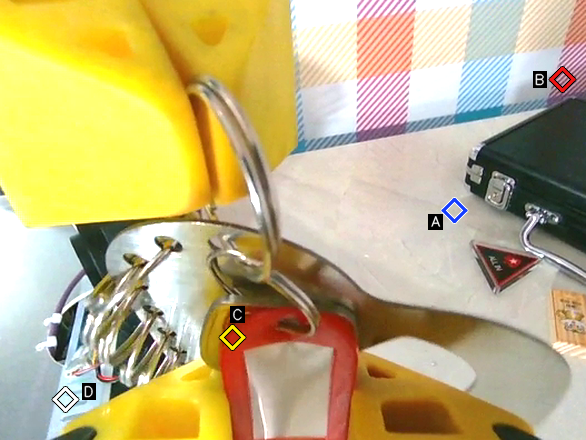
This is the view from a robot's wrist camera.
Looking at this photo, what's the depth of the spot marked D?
14.1 inches.
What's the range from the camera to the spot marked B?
29.5 inches.
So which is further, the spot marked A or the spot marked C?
The spot marked A.
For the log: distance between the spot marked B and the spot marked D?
33.6 inches.
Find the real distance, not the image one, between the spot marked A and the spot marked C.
19.0 inches.
